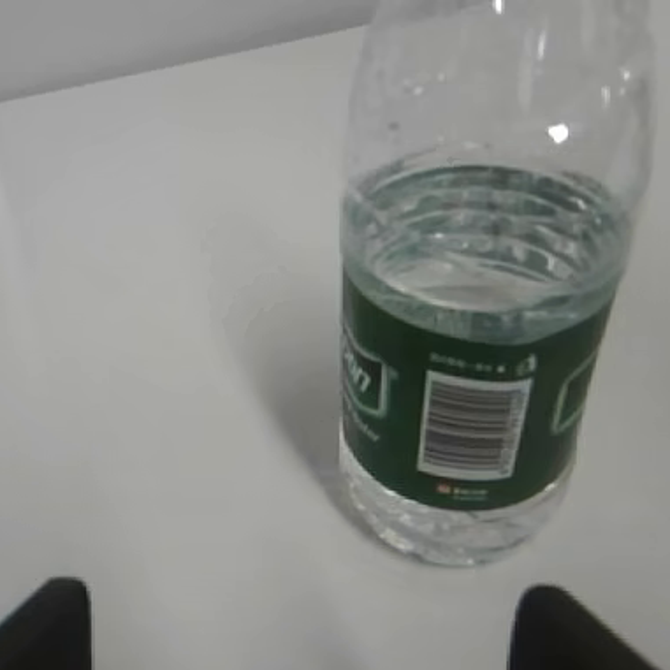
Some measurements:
Query: distance from fingertips to the bottle at (x=484, y=350)?
Result: Approximately 6.9 cm.
